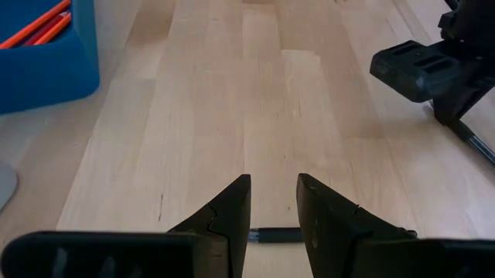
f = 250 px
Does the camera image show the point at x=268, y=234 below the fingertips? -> Yes.
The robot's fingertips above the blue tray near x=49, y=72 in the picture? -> No.
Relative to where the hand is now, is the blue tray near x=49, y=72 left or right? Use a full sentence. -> To bring the tool in line with the blue tray, nudge it left.
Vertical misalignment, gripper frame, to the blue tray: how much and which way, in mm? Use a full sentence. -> In the tool frame, the up-or-down offset from the tool line to the blue tray is 39 millimeters up.
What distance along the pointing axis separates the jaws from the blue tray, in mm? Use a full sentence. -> Depth-wise, along the approach, the blue tray lies in front of the fingers by 123 millimeters.
